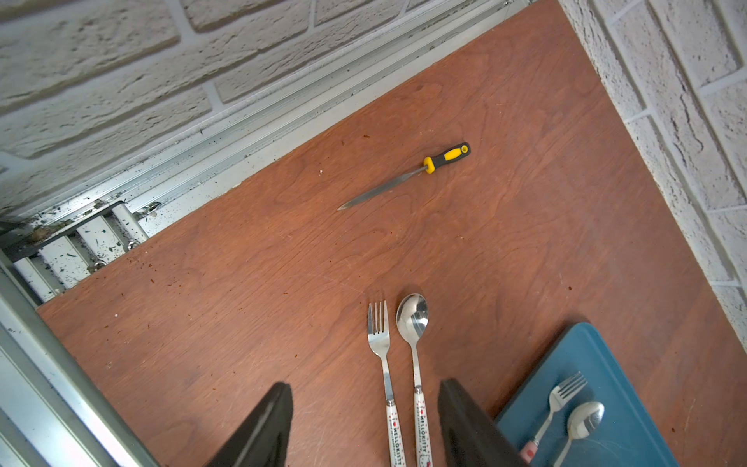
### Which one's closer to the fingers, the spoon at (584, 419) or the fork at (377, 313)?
fork

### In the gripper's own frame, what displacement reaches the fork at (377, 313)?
right by 0.010 m, down by 0.105 m and forward by 0.153 m

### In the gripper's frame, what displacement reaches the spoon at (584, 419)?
right by 0.264 m, down by 0.239 m and forward by 0.128 m

